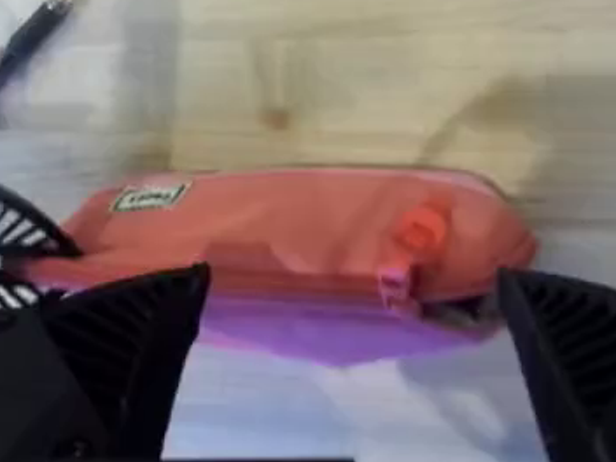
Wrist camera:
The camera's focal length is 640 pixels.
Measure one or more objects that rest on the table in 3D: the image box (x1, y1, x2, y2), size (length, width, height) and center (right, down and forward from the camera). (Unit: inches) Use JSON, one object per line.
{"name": "pink pencil case", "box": [18, 168, 537, 366], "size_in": [7.8, 3.0, 3.8], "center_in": [-0.3, 0.4, 11.1]}

